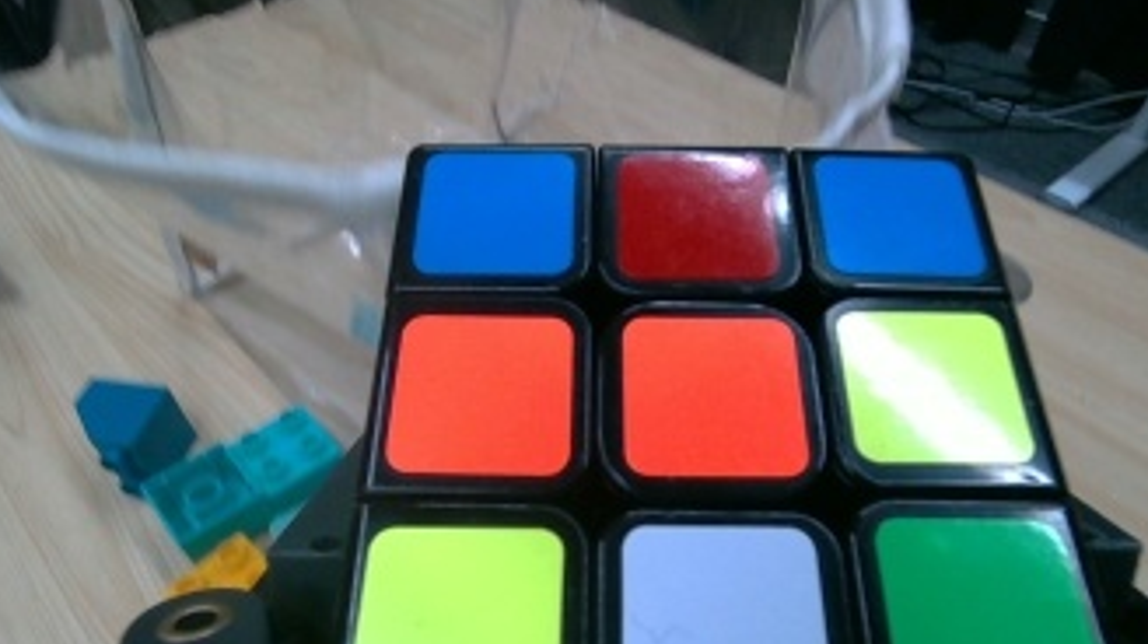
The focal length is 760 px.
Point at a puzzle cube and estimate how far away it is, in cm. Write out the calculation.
Location: (719, 449)
Edges: (358, 455), (1058, 474)
Size in the image = sqrt((1058 - 358)^2 + (474 - 455)^2) = 700 px
Actual size ≈ 6.3 cm
Distance = focal length * actual size / size in the image = 760 * 6.3 / 700 = 6.8 cm
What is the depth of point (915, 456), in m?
0.069
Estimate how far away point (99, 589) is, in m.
0.269
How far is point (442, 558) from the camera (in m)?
0.066
